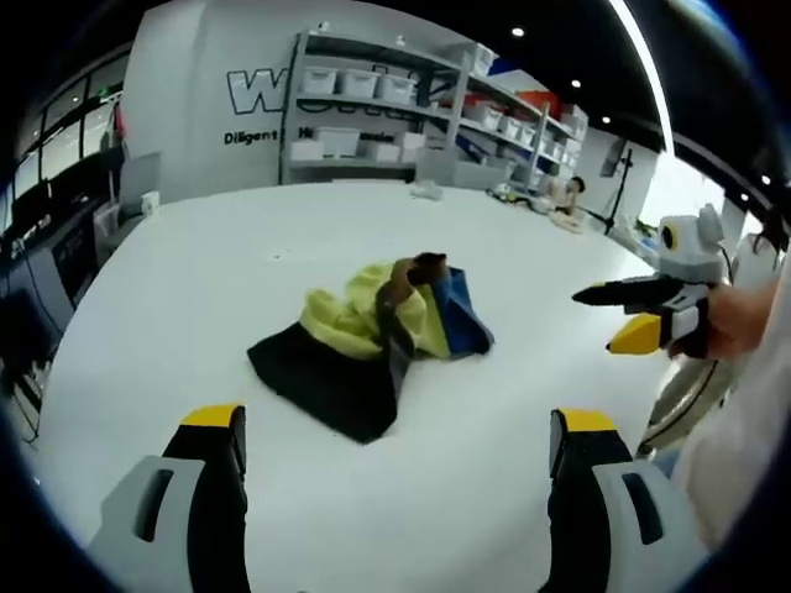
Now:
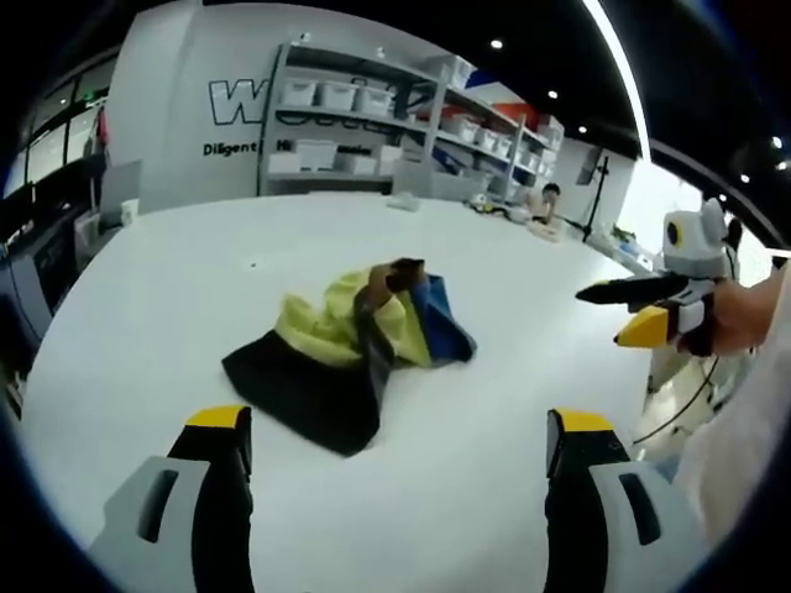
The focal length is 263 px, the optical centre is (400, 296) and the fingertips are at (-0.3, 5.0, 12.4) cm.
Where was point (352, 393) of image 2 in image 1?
[372, 384]
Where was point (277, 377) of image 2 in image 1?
[301, 368]
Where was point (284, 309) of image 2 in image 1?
[309, 303]
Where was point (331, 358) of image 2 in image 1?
[353, 351]
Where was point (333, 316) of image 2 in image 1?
[355, 310]
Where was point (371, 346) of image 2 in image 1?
[392, 340]
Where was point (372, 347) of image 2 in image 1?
[392, 342]
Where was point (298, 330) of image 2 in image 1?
[322, 323]
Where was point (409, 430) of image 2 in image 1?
[425, 421]
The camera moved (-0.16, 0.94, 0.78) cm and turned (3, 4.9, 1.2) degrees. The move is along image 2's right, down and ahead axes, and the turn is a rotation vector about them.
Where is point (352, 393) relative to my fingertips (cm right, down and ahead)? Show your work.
In image 1: (372, 384)
Lens distortion: small
With the camera's turn undone = (372, 384) rotated by (-3, -4.9, -1.2) degrees = (350, 402)
Parallax in y = 402 - 393 = 9 px, too small to triangulate
Depth by eye ≈ 22.5 cm
Right of the camera ≈ -4.4 cm
Down from the camera ≈ 8.8 cm
Offset = (right, down, depth) - fingertips = (-4.4, 8.8, 22.5) - (-0.3, 5.0, 12.4) = (-4.1, 3.8, 10.1) cm
Between the fingers? no
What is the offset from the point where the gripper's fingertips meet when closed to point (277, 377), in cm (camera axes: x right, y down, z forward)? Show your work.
In image 1: (301, 368)
Lens distortion: too large to triangulate
Depth by eye ≈ 21.7 cm
Right of the camera ≈ -11.5 cm
Down from the camera ≈ 7.5 cm
Offset = (right, down, depth) - fingertips = (-11.5, 7.5, 21.7) - (-0.3, 5.0, 12.4) = (-11.2, 2.5, 9.3) cm
Between the fingers? no
